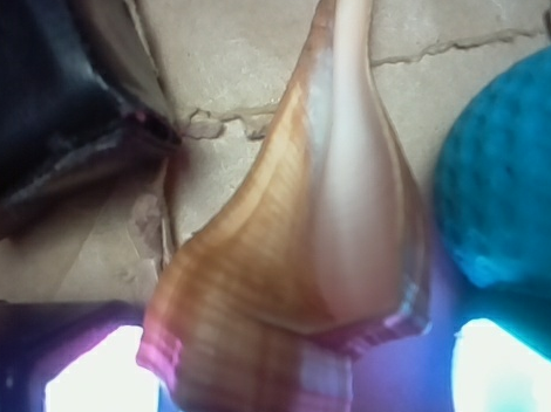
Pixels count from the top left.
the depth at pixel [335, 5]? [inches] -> 2.5
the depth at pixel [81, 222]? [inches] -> 2.7
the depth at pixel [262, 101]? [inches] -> 2.6
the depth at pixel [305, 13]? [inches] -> 2.6
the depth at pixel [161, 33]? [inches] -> 2.7
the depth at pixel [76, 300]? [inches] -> 2.7
